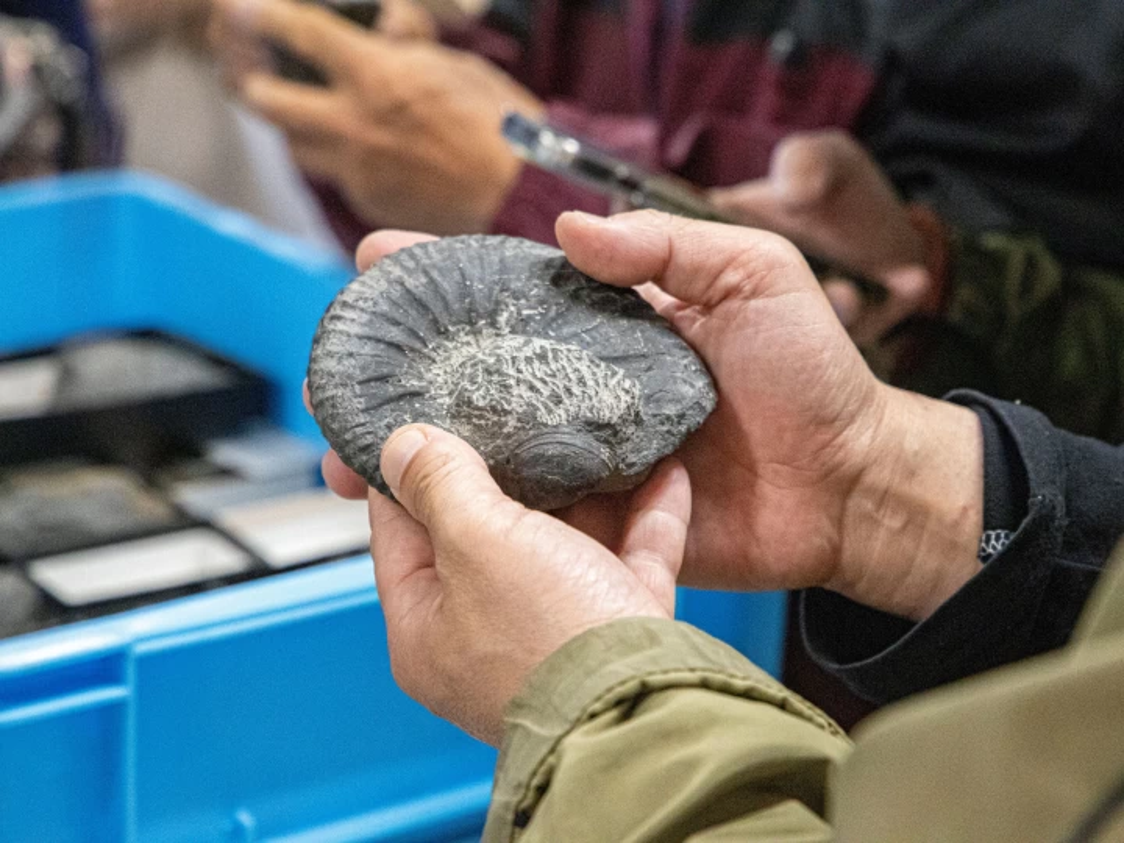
Please, the length of the dark rock specimen? Report lengths in centimeters. Answer in a sentence. It comes to about 11.7cm.
Need the closer of the cuff of sleeve at x=611, y=687 and the dark rock specimen to the camera. Tell me briefly. The cuff of sleeve, I think.
